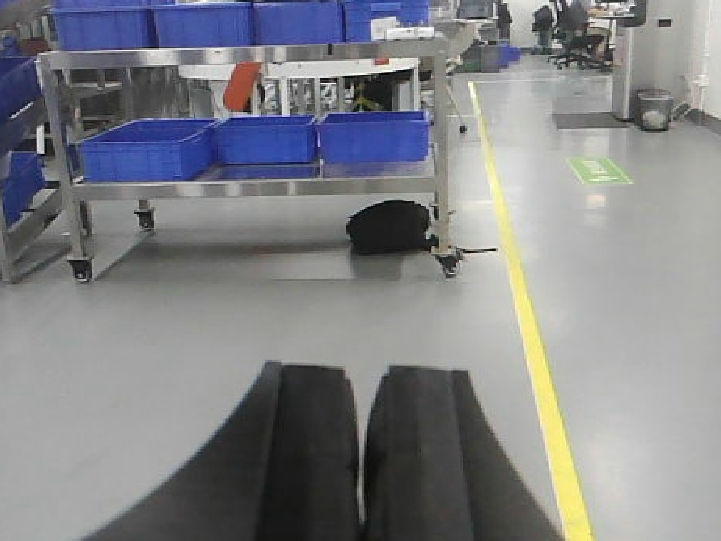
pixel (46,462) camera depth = 1.74 meters
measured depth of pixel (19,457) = 1.75 meters
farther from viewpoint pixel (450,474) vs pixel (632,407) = Pixel (632,407)
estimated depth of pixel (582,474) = 1.67 meters
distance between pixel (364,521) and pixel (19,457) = 1.89 meters
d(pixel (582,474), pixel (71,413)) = 1.23 meters
